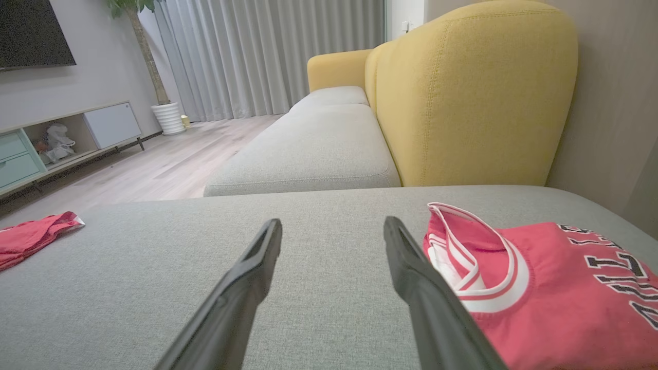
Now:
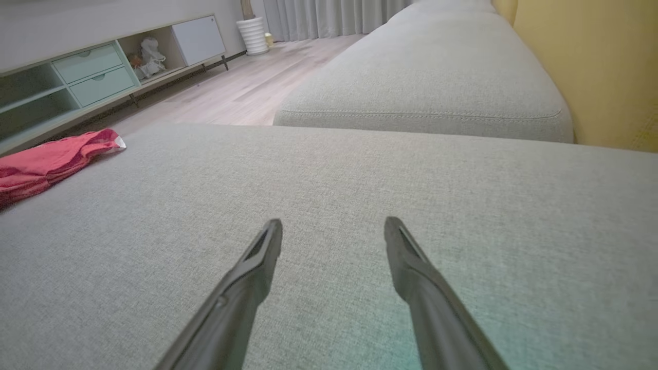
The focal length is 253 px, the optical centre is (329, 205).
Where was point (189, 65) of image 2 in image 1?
[102, 148]
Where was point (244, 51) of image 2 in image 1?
[160, 132]
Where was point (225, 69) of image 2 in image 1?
[141, 149]
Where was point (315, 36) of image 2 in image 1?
[231, 116]
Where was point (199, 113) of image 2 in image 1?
[117, 193]
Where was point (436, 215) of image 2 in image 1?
[301, 227]
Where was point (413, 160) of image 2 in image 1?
[294, 206]
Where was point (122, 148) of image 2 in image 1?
[82, 225]
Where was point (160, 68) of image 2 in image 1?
[69, 152]
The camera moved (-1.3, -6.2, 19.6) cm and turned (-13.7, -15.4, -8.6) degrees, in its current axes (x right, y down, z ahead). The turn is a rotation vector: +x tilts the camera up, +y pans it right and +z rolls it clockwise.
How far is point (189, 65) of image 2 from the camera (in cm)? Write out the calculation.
In image 1: (102, 148)
Lens distortion: too large to triangulate
Depth by eye ≈ 220.0 cm
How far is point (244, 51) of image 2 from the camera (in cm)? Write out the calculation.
In image 1: (160, 132)
Lens distortion: small
Without the rotation = (160, 132) rotated by (13.7, 15.4, 8.6) degrees = (249, 55)
Shift in x = 249 - 244 = 5 px, too small to triangulate
Depth by eye ≈ 316.6 cm
